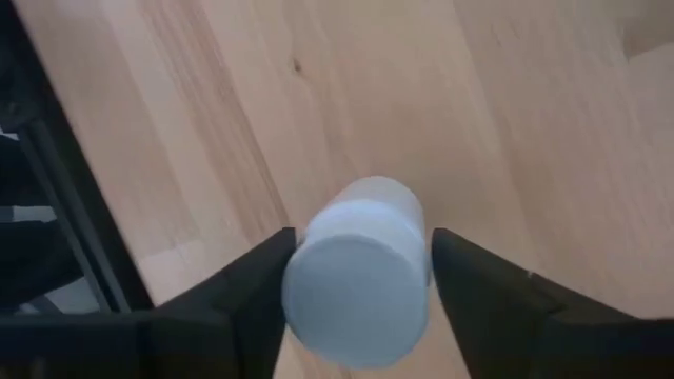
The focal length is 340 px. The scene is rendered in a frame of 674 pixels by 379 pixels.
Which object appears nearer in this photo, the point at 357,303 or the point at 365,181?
the point at 357,303

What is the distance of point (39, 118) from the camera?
16.9cm

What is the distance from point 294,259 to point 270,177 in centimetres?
8.4

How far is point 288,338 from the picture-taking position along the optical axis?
0.244 feet

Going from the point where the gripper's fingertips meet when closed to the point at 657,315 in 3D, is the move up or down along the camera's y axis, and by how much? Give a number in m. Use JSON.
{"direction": "down", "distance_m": 0.031}

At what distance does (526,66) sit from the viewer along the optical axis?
0.412 feet

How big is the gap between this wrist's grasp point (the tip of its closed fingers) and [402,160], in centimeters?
4.8

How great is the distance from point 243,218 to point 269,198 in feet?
0.057

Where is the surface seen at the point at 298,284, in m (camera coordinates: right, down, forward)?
(-0.009, 0.023, 0.080)

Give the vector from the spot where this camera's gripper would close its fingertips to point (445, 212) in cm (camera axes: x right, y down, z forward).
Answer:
(3.5, -0.9, 3.4)

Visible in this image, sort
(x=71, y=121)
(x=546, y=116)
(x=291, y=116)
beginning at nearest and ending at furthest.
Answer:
(x=546, y=116) → (x=291, y=116) → (x=71, y=121)

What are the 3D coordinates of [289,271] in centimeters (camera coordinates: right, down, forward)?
(-1.1, 1.8, 7.4)

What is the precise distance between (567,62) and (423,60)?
51 millimetres

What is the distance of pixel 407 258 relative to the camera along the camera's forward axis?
0.079 metres

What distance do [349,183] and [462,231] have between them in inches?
2.06

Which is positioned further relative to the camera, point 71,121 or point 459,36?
point 71,121

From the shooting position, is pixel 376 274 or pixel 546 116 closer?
pixel 376 274

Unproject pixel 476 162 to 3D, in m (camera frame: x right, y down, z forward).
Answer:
(0.056, -0.011, 0.137)

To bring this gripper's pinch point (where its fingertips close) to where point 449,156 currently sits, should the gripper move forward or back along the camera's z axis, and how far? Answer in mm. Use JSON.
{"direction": "forward", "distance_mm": 29}

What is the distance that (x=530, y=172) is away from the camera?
0.133m

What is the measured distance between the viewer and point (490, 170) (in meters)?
0.136

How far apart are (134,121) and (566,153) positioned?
19.2 centimetres

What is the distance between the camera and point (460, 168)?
5.45 inches

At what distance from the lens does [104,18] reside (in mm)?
159

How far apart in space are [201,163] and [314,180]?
0.186ft

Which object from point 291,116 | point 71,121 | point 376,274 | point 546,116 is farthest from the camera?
point 71,121

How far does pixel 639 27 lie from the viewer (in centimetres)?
11.6
